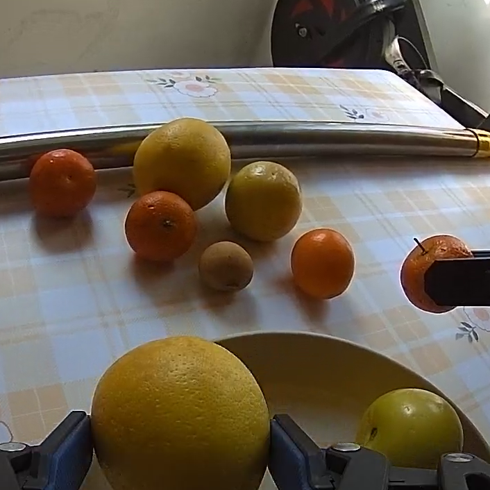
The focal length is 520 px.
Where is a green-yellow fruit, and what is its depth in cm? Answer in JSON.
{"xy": [177, 412], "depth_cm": 12.4}
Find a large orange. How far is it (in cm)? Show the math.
Location: (161, 227)
Endpoints: (125, 226), (196, 226)
Size in pixels = 196 − 125 = 71 px
Real size ≈ 3.8 cm
Depth = focal length × real size ÷ size in pixels = 520 × 3.8 ÷ 71 = 27.8 cm
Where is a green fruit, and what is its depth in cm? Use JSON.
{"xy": [412, 427], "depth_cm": 18.7}
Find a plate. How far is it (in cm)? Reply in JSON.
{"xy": [323, 381], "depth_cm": 23.2}
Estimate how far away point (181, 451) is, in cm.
12.1
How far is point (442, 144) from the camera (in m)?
0.423
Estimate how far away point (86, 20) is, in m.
1.264
